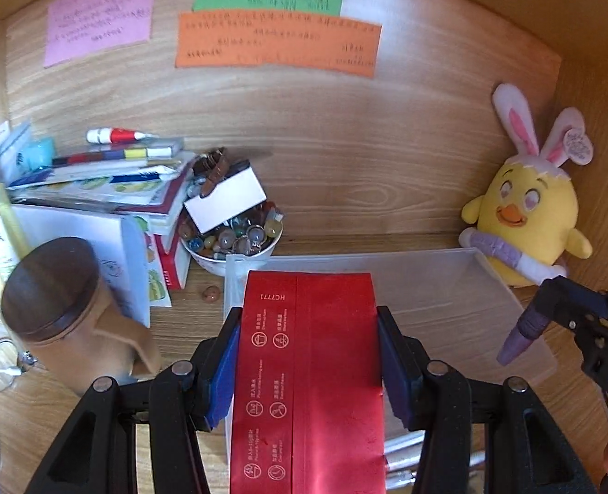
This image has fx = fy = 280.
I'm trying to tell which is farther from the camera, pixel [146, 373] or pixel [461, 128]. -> pixel [461, 128]
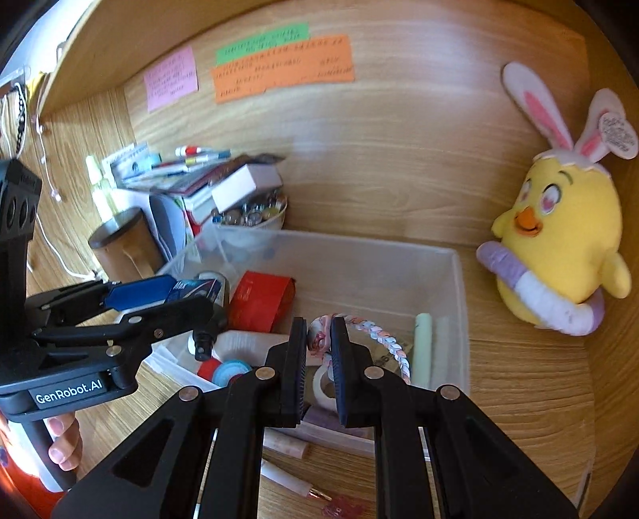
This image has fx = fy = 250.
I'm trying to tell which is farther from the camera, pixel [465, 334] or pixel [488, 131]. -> pixel [488, 131]
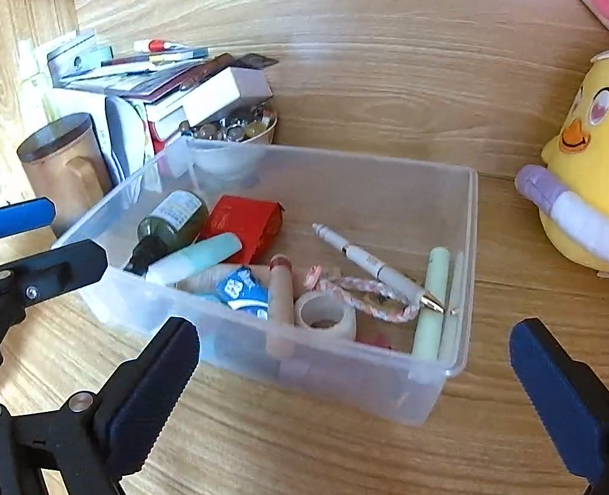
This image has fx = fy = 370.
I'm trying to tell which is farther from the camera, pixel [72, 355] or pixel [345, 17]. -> pixel [345, 17]
